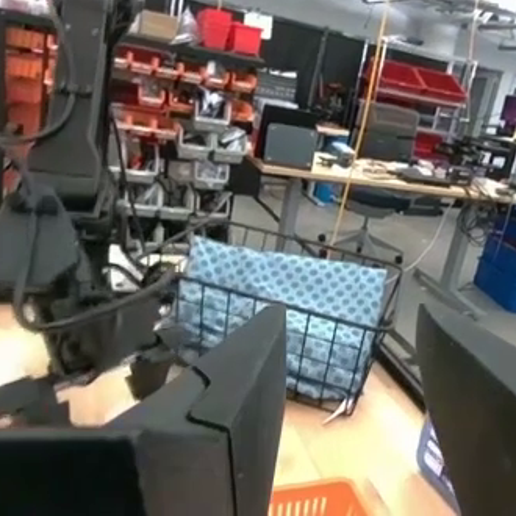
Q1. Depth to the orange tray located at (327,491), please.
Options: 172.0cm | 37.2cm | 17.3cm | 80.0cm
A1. 37.2cm

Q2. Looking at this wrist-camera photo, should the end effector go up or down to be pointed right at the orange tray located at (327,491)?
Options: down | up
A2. down

